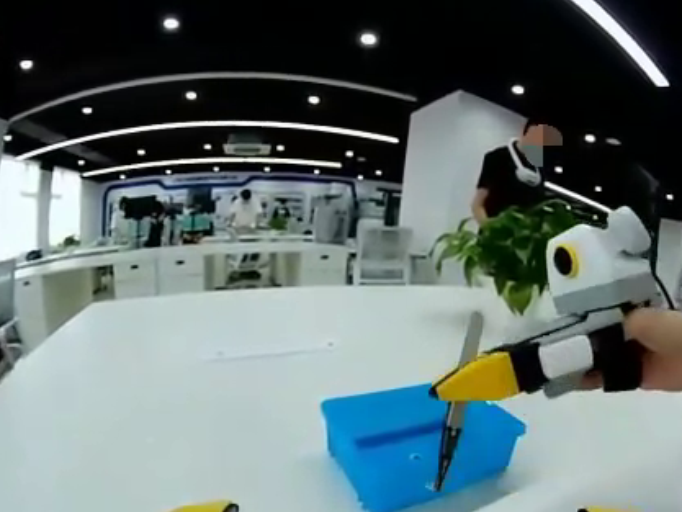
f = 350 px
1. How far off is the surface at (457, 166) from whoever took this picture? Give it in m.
3.09 metres
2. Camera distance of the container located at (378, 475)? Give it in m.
0.21 metres
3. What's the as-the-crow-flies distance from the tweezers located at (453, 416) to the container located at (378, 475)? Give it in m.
0.07 metres
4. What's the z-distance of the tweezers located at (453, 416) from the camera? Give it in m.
0.19 metres
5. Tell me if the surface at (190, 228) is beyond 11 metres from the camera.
no
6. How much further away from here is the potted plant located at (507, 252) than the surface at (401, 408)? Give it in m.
0.36 metres
